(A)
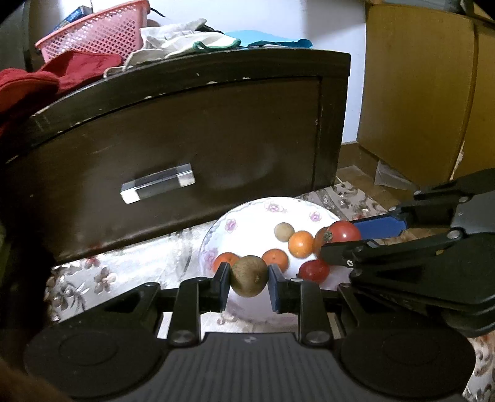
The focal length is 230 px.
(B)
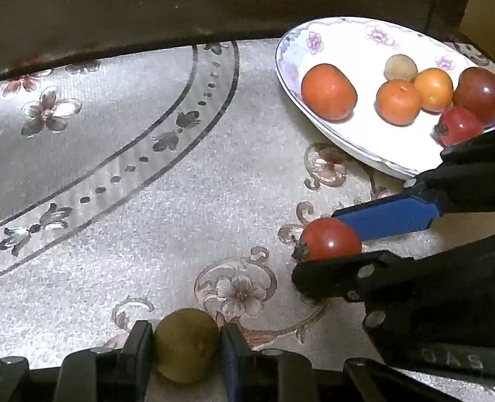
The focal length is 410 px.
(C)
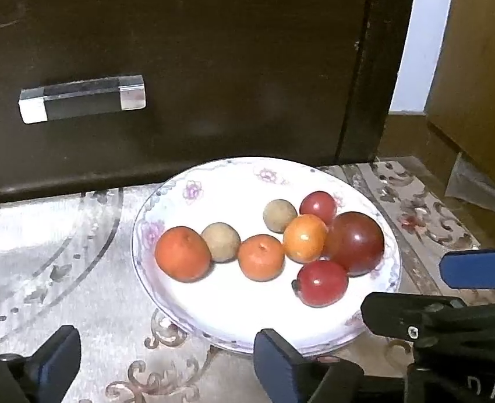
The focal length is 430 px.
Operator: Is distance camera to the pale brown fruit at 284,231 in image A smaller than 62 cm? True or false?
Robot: True
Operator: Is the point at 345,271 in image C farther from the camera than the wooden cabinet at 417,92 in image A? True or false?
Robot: False
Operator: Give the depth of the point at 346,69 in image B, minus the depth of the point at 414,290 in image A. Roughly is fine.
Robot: 22 cm
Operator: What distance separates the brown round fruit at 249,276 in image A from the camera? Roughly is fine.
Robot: About 13 cm
